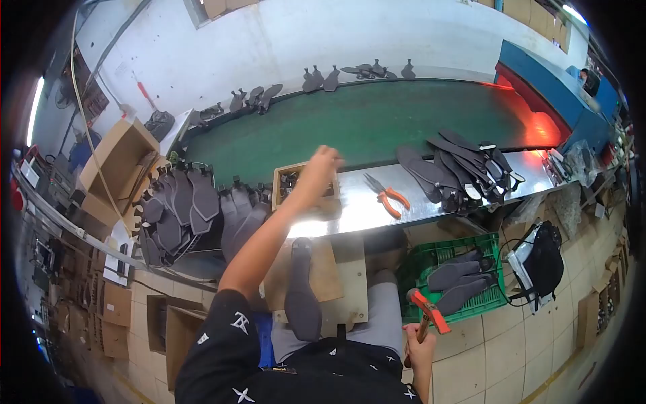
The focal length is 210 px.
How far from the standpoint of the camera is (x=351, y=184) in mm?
609

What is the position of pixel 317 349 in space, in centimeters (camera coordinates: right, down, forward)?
(-2.5, 35.9, 43.9)

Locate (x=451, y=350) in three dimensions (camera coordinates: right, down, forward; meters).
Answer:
(0.770, 0.878, 0.879)

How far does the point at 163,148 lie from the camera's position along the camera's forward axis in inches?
36.33

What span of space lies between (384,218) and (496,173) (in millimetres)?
464

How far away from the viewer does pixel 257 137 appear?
82.3cm

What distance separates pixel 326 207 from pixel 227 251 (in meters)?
0.294

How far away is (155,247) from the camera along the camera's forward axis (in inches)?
17.57

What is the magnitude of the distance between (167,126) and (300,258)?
1.276 meters

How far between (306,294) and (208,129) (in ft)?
3.438

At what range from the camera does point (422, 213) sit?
0.524m

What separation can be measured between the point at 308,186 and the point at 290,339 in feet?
1.529

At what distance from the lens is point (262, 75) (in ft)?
4.788

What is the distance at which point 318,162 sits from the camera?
43.9 centimetres

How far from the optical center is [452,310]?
56.4 cm

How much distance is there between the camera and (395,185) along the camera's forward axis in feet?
1.848

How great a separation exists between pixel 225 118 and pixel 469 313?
1.439 meters

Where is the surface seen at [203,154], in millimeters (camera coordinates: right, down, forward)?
(-630, -278, 890)
